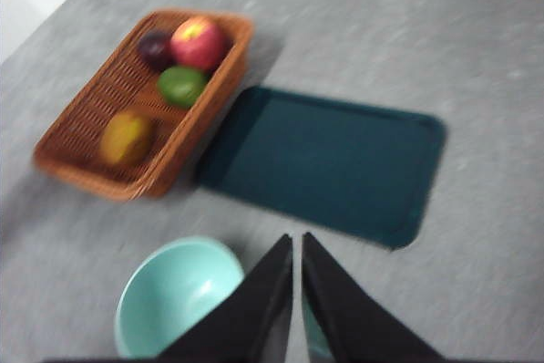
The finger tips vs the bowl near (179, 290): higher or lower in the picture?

higher

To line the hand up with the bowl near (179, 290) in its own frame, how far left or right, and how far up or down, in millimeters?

116 mm left, then 208 mm down

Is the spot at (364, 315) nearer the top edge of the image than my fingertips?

no

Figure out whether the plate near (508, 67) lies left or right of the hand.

right

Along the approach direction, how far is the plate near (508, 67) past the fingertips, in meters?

approx. 0.374 m

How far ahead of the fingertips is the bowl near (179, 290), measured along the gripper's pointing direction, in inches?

approx. 8.9 in

